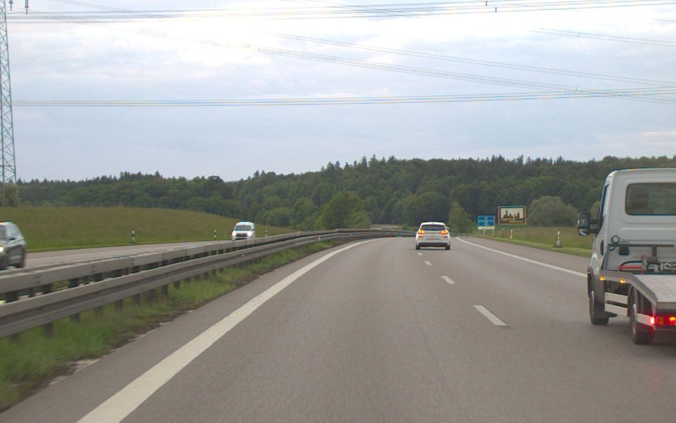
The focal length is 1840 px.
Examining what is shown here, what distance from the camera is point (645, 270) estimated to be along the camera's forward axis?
23.4 m

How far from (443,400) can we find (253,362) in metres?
4.21

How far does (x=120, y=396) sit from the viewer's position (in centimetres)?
1533

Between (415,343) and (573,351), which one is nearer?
(573,351)

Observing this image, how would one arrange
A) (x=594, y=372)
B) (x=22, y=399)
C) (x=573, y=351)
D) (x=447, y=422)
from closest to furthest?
(x=447, y=422)
(x=22, y=399)
(x=594, y=372)
(x=573, y=351)

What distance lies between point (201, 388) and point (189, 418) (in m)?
2.29

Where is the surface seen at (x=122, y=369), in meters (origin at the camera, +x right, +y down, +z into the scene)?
(-2.12, 1.54, 18.10)

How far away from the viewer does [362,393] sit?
1572 centimetres

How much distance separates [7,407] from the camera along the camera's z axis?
557 inches

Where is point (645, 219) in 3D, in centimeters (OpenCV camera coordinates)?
(393, 11, 2347)

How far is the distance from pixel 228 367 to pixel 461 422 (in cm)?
515

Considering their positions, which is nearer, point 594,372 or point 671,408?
point 671,408

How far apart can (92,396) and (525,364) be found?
17.9 ft

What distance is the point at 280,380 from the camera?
667 inches

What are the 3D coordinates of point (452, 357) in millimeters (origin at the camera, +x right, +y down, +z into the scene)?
(1238, 1567, 19908)

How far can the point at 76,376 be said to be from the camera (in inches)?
685

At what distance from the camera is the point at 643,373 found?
710 inches

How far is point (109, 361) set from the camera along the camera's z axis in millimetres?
19152

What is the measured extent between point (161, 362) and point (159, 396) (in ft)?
11.8

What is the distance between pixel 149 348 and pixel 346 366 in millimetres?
3217

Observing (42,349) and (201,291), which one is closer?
(42,349)

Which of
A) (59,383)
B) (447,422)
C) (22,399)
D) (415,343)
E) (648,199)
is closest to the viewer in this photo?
(447,422)

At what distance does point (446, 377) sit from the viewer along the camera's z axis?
17469 millimetres
